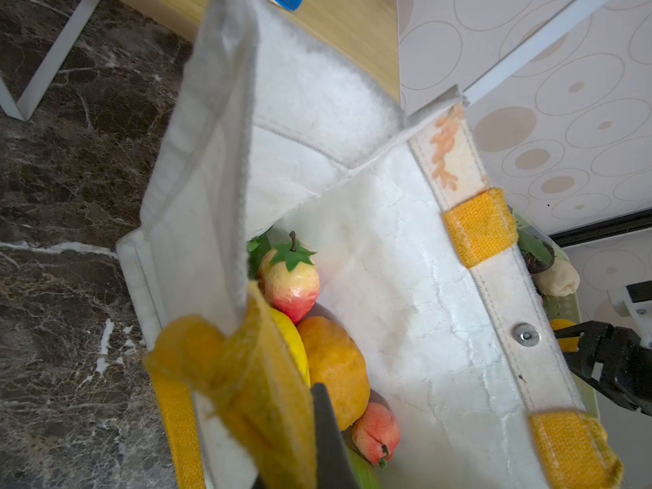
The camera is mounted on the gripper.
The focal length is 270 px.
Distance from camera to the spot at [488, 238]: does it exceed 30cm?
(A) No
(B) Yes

A

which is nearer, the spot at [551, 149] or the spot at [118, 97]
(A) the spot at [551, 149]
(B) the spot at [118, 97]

B

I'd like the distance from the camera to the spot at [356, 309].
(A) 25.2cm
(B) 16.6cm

A

